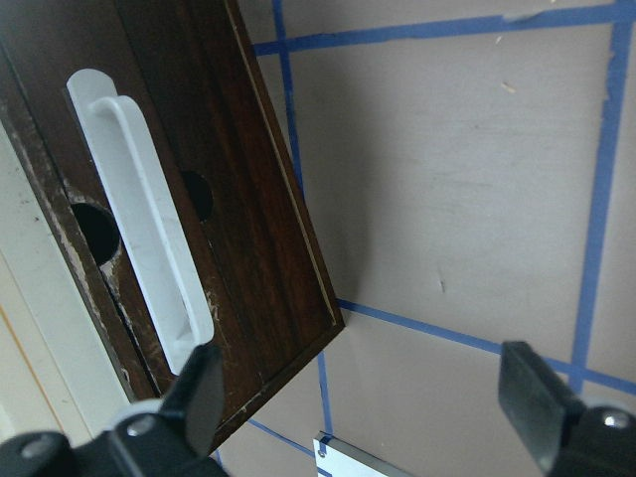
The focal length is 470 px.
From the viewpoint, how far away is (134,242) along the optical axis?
285 millimetres

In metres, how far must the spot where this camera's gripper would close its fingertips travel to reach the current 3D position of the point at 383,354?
0.298

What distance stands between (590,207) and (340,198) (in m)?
0.191

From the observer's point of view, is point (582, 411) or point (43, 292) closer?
point (582, 411)

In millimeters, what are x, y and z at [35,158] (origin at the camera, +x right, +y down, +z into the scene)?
(-162, -44, 259)

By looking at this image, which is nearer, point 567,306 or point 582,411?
point 582,411

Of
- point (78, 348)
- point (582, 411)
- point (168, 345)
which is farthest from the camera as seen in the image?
point (168, 345)

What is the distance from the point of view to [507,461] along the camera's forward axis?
1.326 ft

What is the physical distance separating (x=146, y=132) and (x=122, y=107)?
19 mm

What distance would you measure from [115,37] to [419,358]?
346 millimetres

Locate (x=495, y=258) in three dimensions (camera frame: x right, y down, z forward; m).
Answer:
(0.125, 0.016, 0.342)

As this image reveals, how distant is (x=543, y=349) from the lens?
0.346 m

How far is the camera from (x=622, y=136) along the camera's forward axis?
0.268 metres

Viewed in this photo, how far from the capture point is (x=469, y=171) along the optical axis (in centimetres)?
32.9

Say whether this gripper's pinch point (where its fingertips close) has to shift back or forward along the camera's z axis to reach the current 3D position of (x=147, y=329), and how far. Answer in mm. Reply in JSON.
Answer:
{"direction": "forward", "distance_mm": 140}

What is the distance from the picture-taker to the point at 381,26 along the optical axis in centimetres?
32.7

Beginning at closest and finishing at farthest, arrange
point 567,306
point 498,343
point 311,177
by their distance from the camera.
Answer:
point 567,306
point 498,343
point 311,177

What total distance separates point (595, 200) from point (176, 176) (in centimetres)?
27.6

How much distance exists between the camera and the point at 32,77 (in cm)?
26.1

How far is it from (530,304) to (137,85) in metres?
0.314

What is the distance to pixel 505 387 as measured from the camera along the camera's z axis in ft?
0.460

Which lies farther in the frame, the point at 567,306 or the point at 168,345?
the point at 567,306

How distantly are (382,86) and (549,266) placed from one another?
0.573 feet

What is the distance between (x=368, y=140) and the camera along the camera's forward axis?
36.7cm

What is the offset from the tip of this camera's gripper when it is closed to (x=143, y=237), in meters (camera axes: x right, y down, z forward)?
(-0.123, -0.039, 0.126)

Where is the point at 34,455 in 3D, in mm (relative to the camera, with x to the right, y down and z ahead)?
(-57, 42, 90)

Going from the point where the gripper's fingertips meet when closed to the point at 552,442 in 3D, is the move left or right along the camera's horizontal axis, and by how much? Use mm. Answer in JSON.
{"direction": "right", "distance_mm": 42}
